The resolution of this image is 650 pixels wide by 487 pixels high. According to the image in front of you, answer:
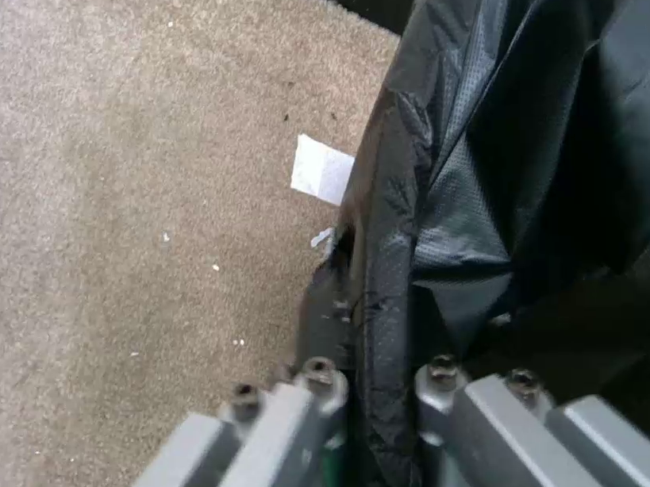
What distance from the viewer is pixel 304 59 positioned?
0.456m

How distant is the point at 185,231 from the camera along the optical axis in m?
0.362

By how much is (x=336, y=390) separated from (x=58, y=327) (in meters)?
0.305

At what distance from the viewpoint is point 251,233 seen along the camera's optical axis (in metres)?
0.380

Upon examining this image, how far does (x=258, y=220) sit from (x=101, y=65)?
189 mm

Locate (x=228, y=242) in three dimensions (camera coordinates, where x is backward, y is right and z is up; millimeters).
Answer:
(-371, -92, 1)

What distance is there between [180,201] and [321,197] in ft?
0.459

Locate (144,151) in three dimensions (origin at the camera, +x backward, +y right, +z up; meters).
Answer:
(-0.371, -0.171, 0.065)

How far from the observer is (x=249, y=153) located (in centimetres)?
40.2

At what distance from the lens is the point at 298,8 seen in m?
0.473

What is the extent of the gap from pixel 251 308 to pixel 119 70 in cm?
22.0

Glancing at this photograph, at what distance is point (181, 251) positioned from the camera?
35.6 centimetres

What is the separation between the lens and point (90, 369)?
0.310 meters

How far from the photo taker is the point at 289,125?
426 millimetres

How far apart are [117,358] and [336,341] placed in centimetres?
27.3

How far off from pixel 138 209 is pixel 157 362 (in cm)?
10.6

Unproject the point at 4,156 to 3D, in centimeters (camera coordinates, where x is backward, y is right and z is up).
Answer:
(-33.4, -27.5, 5.6)

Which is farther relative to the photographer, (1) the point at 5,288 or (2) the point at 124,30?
(2) the point at 124,30

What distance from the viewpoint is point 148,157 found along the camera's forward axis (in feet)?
1.216

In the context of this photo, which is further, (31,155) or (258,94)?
(258,94)

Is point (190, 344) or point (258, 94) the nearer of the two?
point (190, 344)
